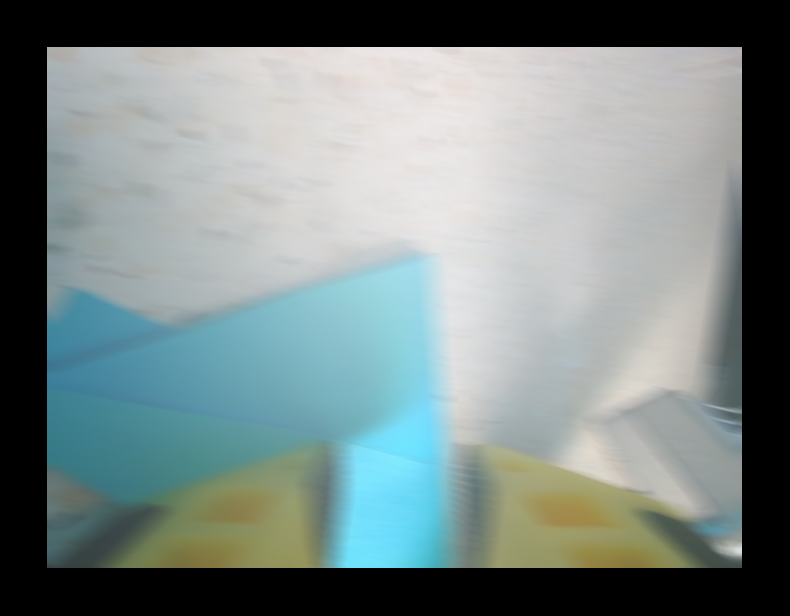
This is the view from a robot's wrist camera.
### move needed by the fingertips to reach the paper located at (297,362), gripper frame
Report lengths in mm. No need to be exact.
left by 21 millimeters; up by 24 millimeters; forward by 3 millimeters

